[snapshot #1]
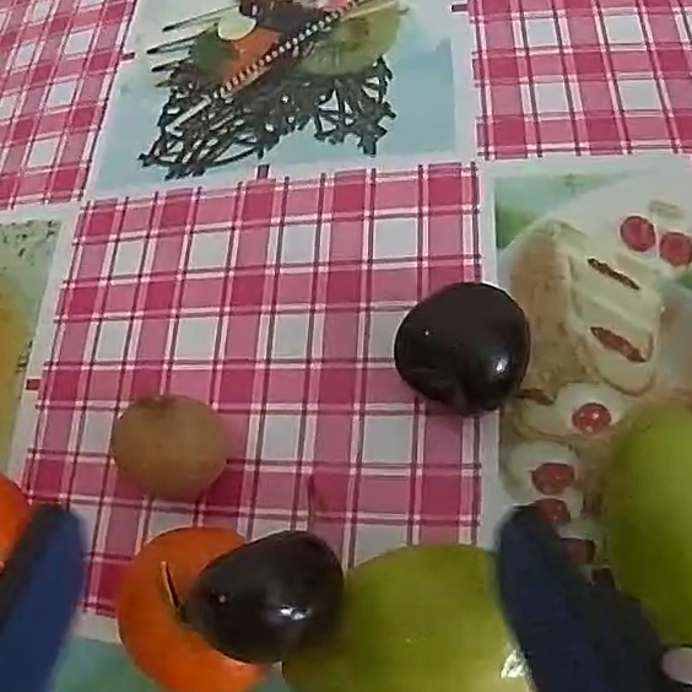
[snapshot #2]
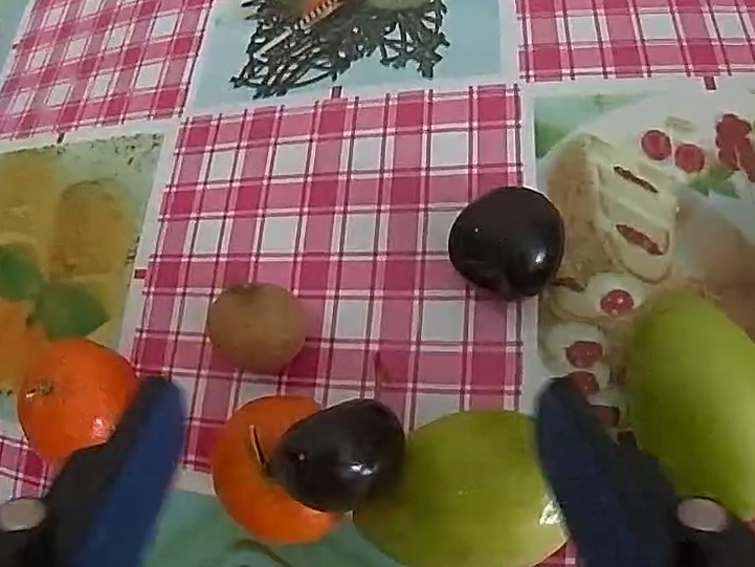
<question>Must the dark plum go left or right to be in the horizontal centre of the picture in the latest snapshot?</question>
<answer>left</answer>
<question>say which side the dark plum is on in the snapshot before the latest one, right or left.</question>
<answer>right</answer>
